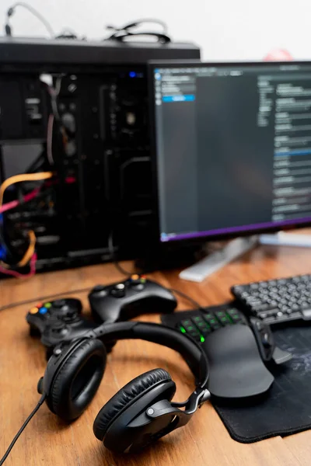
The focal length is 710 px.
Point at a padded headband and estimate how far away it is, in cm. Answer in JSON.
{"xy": [159, 339], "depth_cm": 88.5}
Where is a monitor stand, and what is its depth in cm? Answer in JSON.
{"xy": [218, 259], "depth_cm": 118.0}
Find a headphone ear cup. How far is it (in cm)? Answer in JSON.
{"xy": [78, 380], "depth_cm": 81.8}
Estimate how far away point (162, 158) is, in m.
1.048
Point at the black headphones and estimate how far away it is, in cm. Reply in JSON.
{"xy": [134, 398], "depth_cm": 73.2}
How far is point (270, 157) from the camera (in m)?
1.112
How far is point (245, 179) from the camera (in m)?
1.106
